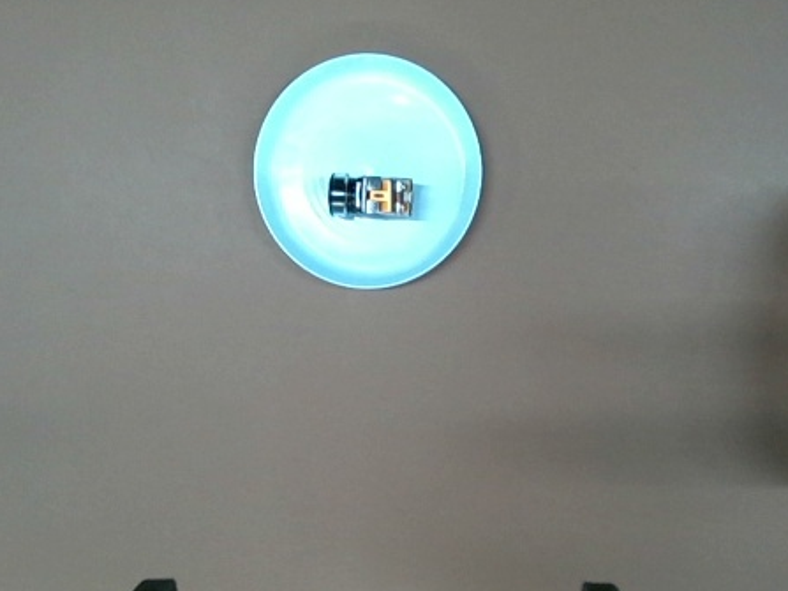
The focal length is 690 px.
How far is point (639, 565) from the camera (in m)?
0.61
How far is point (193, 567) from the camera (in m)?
0.63
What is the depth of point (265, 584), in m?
0.63
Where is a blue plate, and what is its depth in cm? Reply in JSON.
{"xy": [358, 115], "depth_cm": 55.6}
